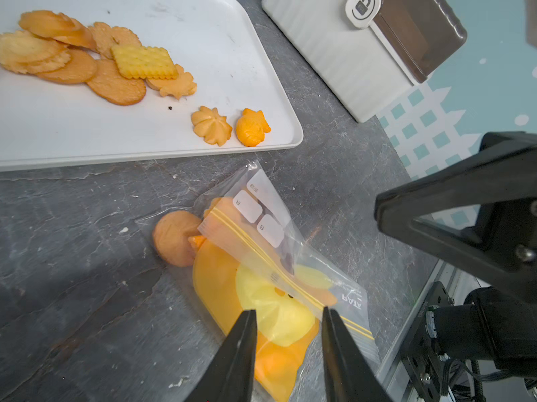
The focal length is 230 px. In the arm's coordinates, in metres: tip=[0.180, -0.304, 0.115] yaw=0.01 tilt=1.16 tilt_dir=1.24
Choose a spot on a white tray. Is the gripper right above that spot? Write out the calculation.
White tray: at (34, 123)
Spot straight below the gripper: (201, 334)
Error right in the image ≈ -0.139 m
Error up in the image ≈ 0.111 m
Image right, in the arm's axes = (cos(yaw), sin(yaw)) = (cos(0.01), sin(0.01)) = (1.000, 0.010)
Image up, in the arm's axes = (-sin(yaw), cos(yaw)) = (-0.010, 1.000)
Move = error right × image right + error up × image up = -0.139 × (1.000, 0.010) + 0.111 × (-0.010, 1.000) = (-0.140, 0.110) m
Target = tip + move = (0.180, -0.304) + (-0.140, 0.110) = (0.040, -0.194) m
Distance to move = √((-0.140)² + 0.110²) = 0.178 m
Lined up (within 0.02 m)? 0.178 ≥ 0.02, so no
